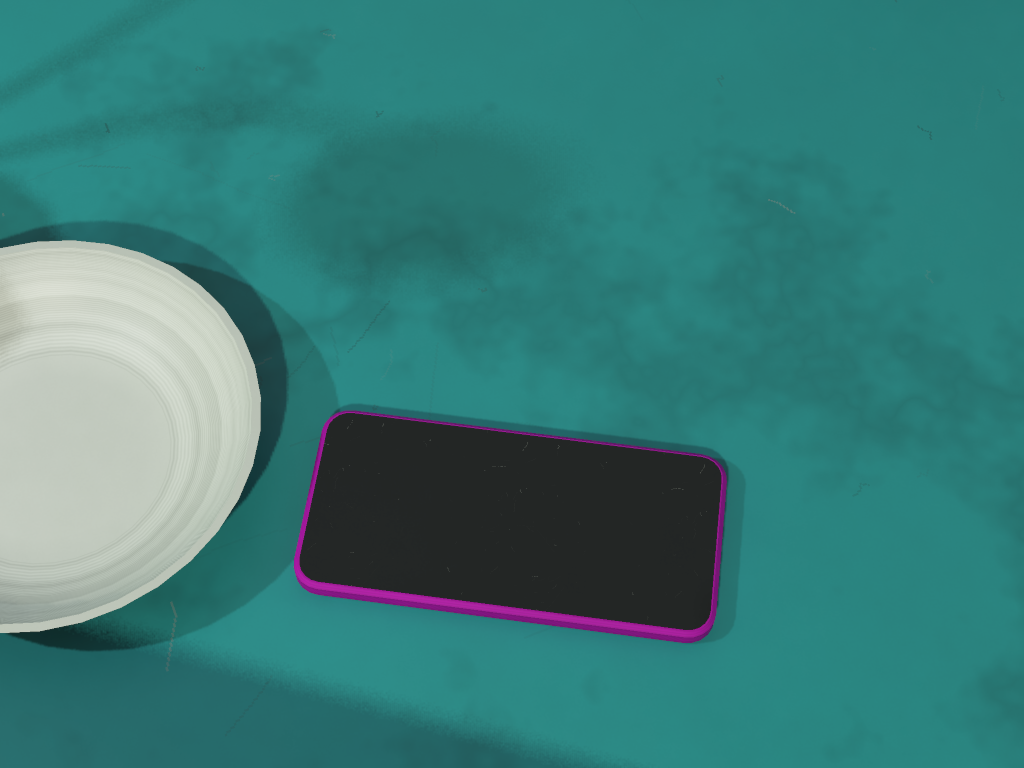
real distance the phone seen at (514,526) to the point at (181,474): 0.117 m.
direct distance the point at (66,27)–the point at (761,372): 0.316 m.
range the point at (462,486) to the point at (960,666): 0.177 m.
